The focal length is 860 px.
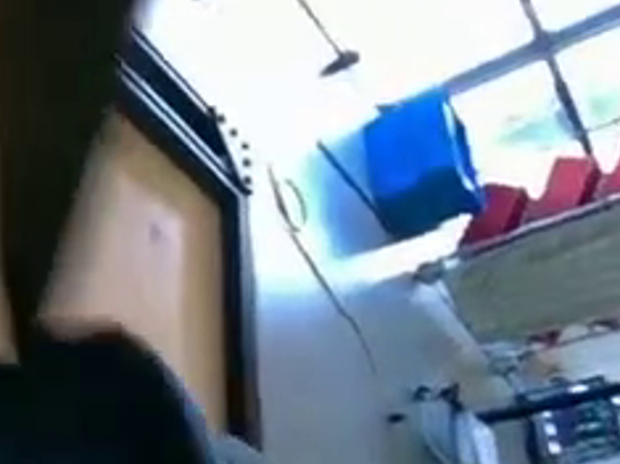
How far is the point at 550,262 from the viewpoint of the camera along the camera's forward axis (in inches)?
166.30

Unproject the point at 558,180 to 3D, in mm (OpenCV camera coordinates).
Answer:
(1134, -226, 4439)

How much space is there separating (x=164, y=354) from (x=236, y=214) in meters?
0.181

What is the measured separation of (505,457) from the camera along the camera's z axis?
13.558 feet

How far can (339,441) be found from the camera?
2986 mm

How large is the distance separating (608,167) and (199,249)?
159.92 inches

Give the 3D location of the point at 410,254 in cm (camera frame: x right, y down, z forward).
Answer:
(46.7, 12.1, 443.5)

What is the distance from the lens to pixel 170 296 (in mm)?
599

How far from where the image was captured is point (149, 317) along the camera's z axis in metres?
0.563

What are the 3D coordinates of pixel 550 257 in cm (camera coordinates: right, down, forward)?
(105.5, 12.9, 421.1)

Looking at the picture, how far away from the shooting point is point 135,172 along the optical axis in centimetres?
61.6

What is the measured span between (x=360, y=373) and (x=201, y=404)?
284.2cm

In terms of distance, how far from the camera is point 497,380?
14.043 feet

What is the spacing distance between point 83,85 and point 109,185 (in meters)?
0.483

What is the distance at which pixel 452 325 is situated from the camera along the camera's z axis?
180.12 inches

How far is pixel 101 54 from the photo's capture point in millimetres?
105

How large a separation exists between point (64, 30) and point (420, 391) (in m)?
3.840
